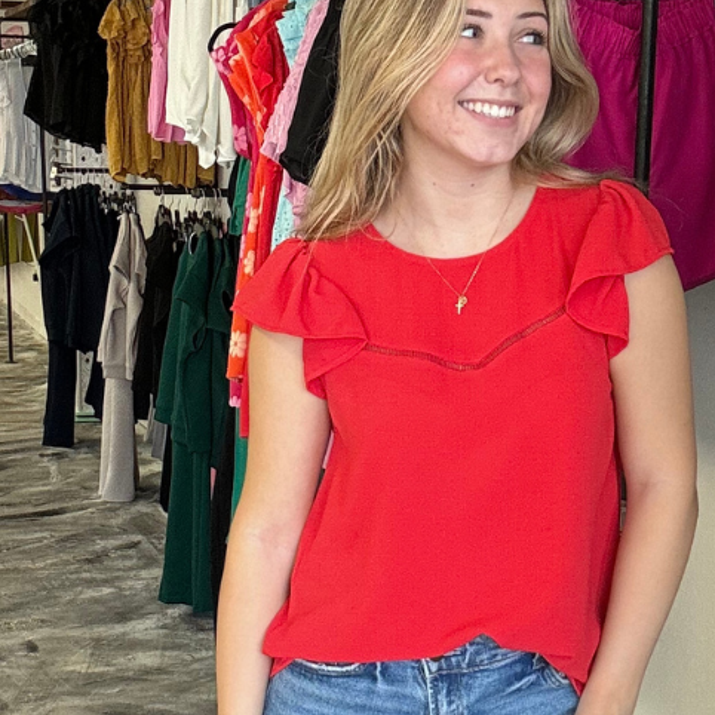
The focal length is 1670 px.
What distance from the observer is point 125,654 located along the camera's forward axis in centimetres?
484

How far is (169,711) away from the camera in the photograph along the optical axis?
4355 mm

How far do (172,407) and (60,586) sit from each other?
1.09 metres

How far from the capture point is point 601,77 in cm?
255

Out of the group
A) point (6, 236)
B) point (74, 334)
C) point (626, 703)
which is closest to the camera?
point (626, 703)

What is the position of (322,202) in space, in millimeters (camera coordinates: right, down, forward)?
(-36, -163, 1789)

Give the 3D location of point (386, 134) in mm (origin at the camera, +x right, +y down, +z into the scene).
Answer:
(31, -232, 1761)

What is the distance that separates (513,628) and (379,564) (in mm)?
149

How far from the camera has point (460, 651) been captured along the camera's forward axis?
5.38 ft

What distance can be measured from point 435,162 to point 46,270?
5.25 meters

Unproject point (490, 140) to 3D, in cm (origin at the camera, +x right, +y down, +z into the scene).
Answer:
(14, -22, 171)

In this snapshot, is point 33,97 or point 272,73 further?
point 33,97

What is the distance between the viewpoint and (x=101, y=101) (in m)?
6.79

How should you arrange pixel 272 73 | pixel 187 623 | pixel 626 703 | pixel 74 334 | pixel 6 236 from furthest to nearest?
1. pixel 6 236
2. pixel 74 334
3. pixel 187 623
4. pixel 272 73
5. pixel 626 703

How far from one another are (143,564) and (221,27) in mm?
2036

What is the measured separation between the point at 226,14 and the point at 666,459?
3592 mm

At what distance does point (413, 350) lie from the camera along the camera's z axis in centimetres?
170

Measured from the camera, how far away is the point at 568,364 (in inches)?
66.2

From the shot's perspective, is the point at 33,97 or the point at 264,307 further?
the point at 33,97

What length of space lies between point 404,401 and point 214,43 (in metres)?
2.70

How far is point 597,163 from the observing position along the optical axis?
8.35ft

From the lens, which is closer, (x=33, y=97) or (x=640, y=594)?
(x=640, y=594)

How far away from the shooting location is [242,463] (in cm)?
402
